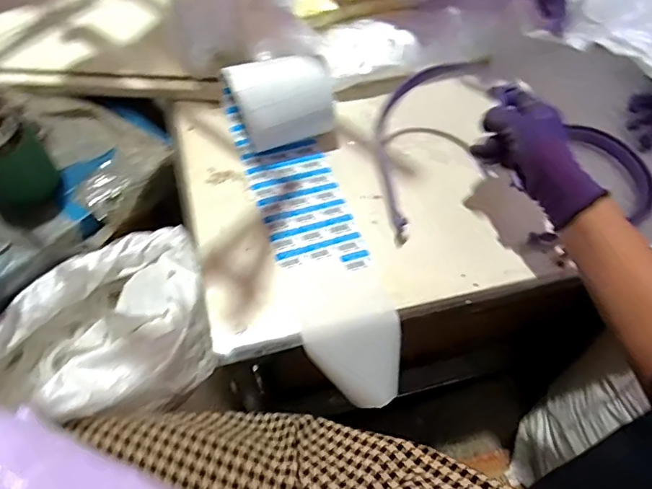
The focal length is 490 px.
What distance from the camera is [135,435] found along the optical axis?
479 mm

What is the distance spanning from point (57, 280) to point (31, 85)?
11.38 inches

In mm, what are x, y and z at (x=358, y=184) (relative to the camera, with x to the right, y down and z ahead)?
(42, -77, 636)

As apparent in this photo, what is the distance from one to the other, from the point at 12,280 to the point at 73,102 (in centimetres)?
26.6

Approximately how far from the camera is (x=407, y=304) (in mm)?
555

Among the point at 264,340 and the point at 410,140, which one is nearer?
the point at 264,340

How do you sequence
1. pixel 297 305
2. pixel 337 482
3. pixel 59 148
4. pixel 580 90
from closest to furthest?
pixel 337 482
pixel 297 305
pixel 59 148
pixel 580 90

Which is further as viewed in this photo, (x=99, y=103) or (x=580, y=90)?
(x=580, y=90)

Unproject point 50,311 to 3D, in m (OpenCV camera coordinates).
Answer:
(-0.342, 0.084, 0.609)

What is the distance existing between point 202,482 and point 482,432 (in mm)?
725

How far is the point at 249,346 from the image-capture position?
0.522 meters

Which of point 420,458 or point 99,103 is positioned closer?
point 420,458

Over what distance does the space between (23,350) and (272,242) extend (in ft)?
1.192

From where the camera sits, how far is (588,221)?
478mm

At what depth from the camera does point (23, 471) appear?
0.951 ft

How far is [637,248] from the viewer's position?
0.468m

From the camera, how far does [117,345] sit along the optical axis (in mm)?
562

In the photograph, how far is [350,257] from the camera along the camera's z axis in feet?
1.905

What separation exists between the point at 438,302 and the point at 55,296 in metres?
0.464

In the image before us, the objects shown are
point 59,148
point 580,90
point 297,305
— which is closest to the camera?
point 297,305

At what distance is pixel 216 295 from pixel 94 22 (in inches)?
19.47

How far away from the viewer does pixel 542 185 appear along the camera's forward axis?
1.688ft

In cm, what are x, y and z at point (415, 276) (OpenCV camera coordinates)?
(10.6, 3.8, 57.9)
